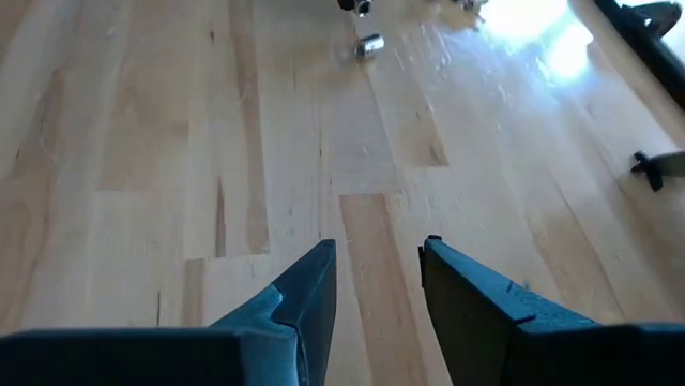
From the viewpoint of this photo, the spot at <581, 103> is 33.5 centimeters away.
The distance between the camera and the spot at <210, 149> comes out to 21.0 centimeters.
The distance from the camera to the spot at <567, 186> is 27.1 centimeters.
The depth of the spot at <21, 299> is 15.0 centimeters.
The depth at the spot at <149, 142> is 20.2 centimeters.
The depth at the spot at <623, 174> is 29.5 centimeters.
The distance between the lens and the spot at <161, 261> is 17.2 centimeters.
The spot at <581, 103> and the spot at <567, 186> sit about 11.7 centimeters from each other.
